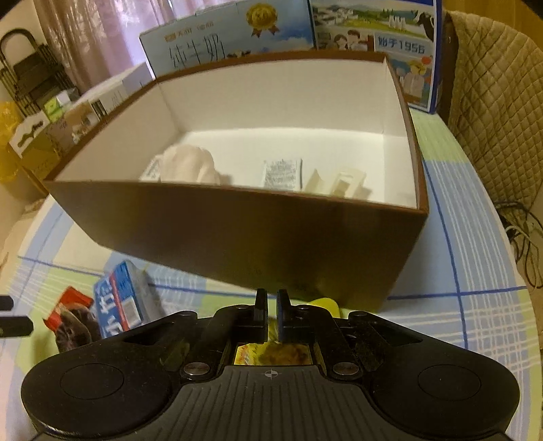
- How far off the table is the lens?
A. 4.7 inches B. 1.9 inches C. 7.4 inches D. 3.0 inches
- C
